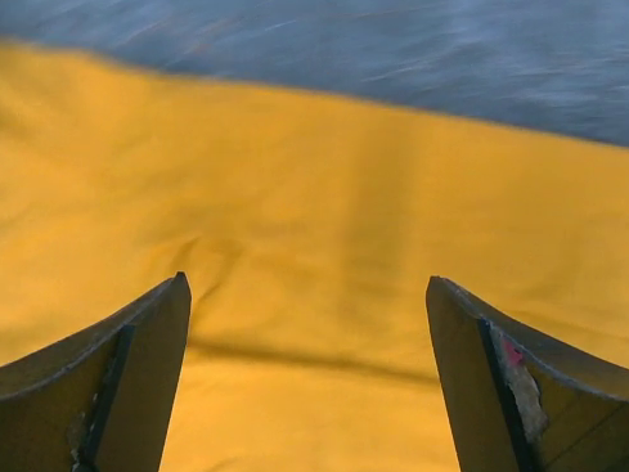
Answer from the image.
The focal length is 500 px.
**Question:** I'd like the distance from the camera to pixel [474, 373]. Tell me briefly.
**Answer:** Relative to the camera, pixel [474, 373] sits at a depth of 10.9 centimetres.

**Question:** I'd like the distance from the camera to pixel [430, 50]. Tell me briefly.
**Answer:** Relative to the camera, pixel [430, 50] sits at a depth of 27.6 centimetres.

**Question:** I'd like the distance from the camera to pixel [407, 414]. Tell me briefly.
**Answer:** Relative to the camera, pixel [407, 414] sits at a depth of 28.4 centimetres.

